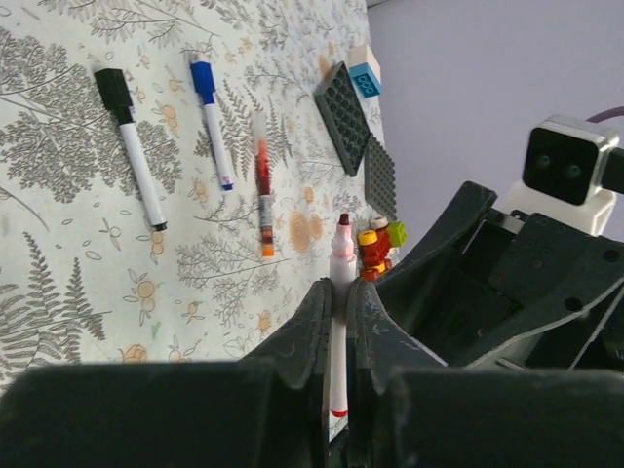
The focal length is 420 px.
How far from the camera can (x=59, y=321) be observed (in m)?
0.231

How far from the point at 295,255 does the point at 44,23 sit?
0.283m

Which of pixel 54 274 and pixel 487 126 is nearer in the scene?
pixel 54 274

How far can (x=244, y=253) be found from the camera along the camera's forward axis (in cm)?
37.5

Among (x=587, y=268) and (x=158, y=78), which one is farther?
(x=158, y=78)

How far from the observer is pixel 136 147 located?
279mm

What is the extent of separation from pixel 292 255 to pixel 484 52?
1.956ft

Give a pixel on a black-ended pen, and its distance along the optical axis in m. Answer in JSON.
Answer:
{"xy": [135, 161], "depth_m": 0.279}

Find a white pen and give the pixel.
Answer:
(337, 336)

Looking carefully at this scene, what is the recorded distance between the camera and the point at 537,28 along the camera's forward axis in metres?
0.722

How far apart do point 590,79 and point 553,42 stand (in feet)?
0.310

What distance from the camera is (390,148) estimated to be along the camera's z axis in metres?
0.844

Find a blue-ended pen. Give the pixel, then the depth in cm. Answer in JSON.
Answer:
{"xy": [217, 136], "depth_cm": 35.2}

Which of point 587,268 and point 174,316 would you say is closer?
point 587,268

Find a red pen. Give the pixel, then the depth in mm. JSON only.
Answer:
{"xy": [263, 190], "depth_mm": 407}

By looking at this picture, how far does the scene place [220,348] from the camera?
0.333m

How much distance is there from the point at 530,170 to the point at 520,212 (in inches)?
1.02

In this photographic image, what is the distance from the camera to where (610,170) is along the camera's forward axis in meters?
0.211

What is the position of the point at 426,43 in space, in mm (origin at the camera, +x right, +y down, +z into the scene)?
(228, -378, 814)

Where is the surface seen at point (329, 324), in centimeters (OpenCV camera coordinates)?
(0.4, 2.1, 9.8)

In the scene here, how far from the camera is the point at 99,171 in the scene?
264 millimetres
